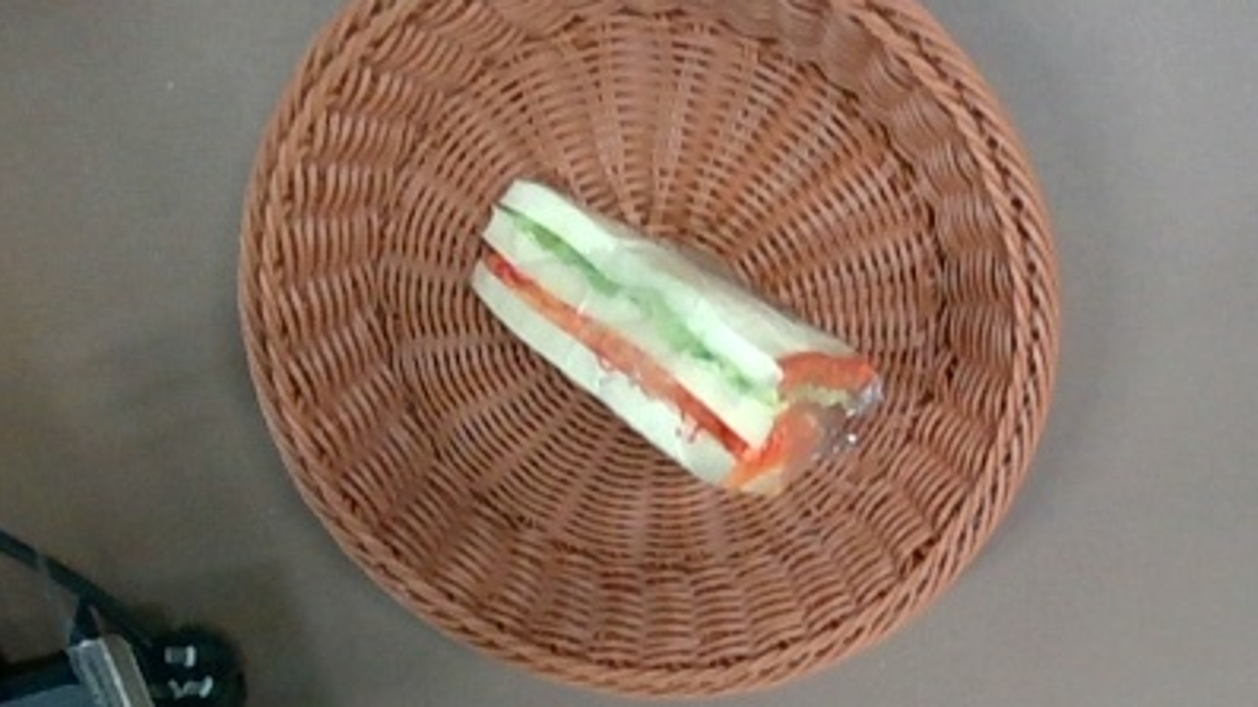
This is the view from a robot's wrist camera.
### Confirm or deny: the sandwich located at [676, 340] is wider than 9 cm. Yes or no?
no

### Need depth of the round reddish-brown basket located at [429, 473] from the camera. (in cm)
~50.1 cm

